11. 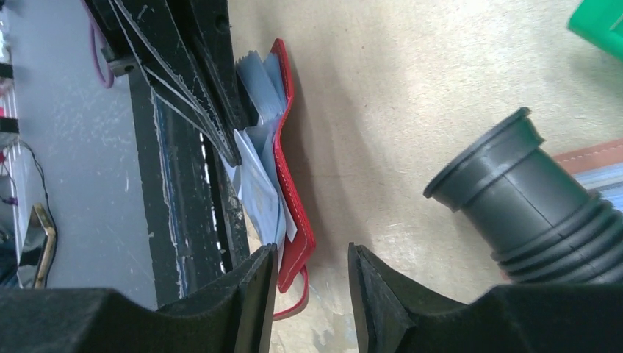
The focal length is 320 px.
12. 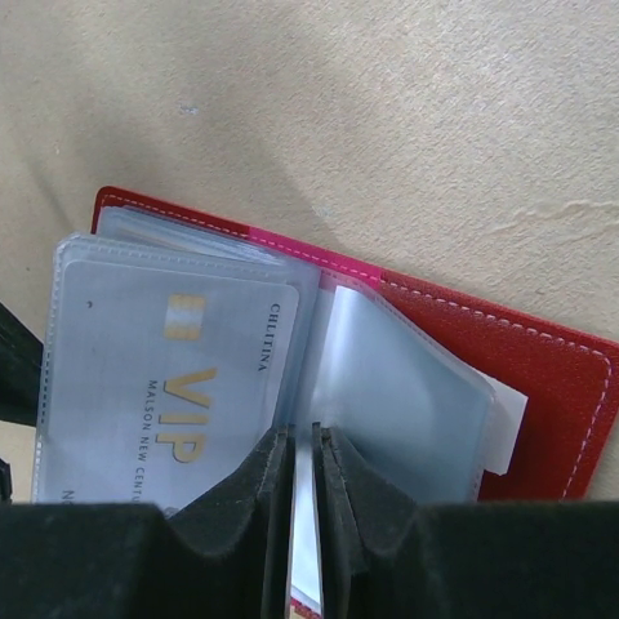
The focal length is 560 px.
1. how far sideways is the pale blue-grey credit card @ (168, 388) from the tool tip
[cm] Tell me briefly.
Estimate: 3.3cm to the left.
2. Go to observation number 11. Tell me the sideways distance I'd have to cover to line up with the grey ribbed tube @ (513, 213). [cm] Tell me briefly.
Probably 7.5cm to the right.
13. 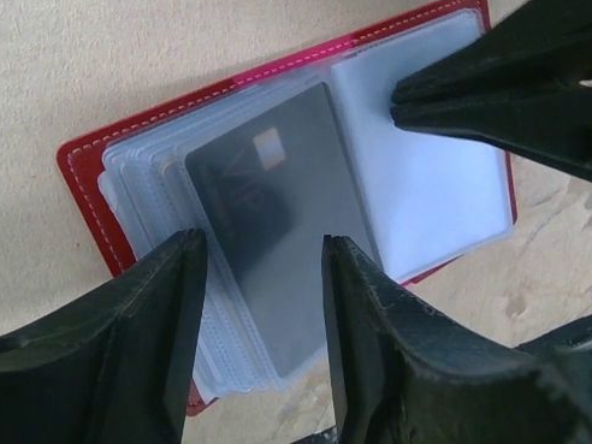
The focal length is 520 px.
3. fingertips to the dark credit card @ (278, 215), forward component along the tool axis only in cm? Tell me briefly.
1.6cm ahead.
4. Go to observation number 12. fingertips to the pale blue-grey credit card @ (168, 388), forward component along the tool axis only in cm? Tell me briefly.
0.5cm forward.
